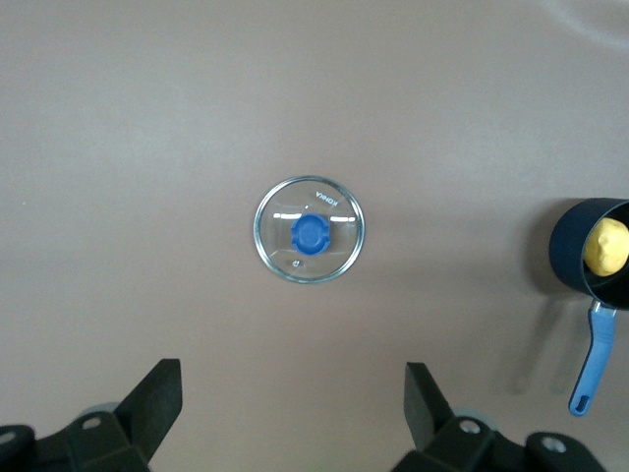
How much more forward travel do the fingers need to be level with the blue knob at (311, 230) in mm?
389mm
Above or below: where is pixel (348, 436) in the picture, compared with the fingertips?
Below
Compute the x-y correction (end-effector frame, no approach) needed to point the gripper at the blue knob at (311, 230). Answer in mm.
Right 0mm; up 42mm
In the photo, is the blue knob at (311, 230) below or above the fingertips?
Above
